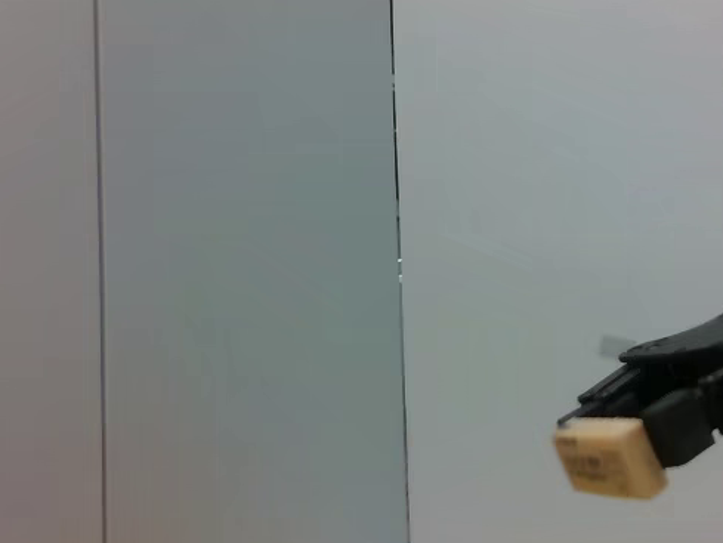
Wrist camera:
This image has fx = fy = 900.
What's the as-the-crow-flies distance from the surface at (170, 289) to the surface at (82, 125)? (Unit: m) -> In the real scene, the surface at (170, 289) and the surface at (82, 125) are separated by 0.118 m, point to point.
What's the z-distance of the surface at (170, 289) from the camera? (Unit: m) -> In camera coordinates, the surface at (170, 289) has a depth of 0.584 m.
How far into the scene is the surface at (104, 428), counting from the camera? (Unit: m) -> From where the picture was taken, the surface at (104, 428) is about 0.519 m away.
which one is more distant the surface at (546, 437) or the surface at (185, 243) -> Of the two, the surface at (546, 437) and the surface at (185, 243), the farther is the surface at (546, 437).
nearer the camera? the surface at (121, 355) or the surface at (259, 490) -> In the comparison between the surface at (121, 355) and the surface at (259, 490), the closer to the camera is the surface at (121, 355).
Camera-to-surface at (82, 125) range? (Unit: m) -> Measured from the camera, the surface at (82, 125) is 0.528 m away.
